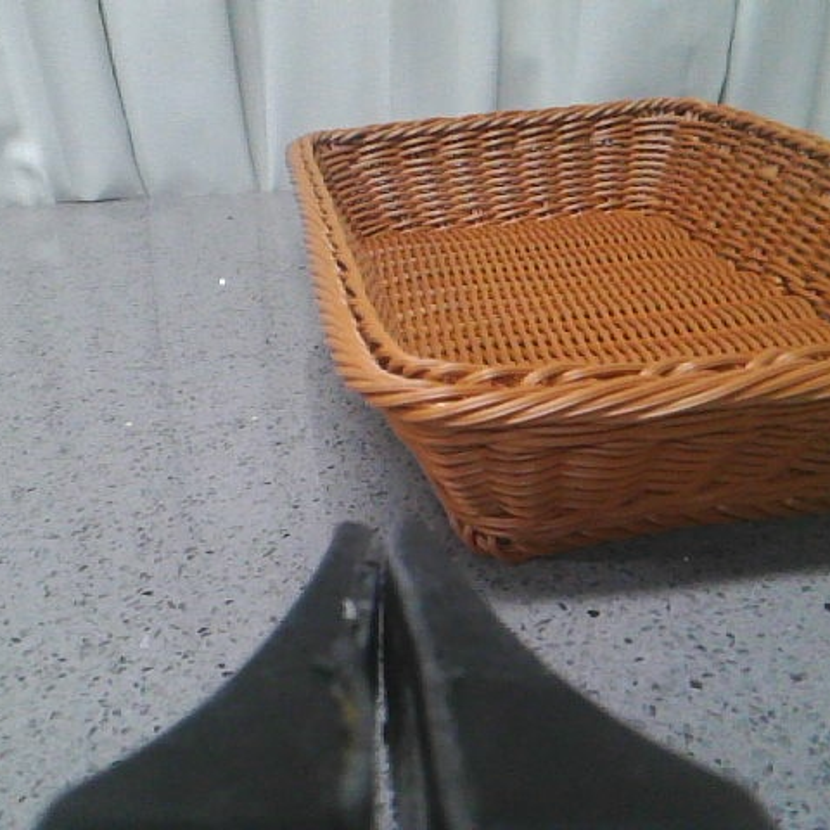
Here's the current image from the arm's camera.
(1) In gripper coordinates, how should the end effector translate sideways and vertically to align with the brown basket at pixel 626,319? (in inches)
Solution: right 4.2 in and down 1.1 in
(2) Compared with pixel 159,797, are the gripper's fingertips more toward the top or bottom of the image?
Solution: top
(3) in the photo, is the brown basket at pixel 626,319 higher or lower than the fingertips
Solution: higher
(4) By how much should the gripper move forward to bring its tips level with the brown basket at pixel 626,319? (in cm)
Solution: approx. 24.3 cm
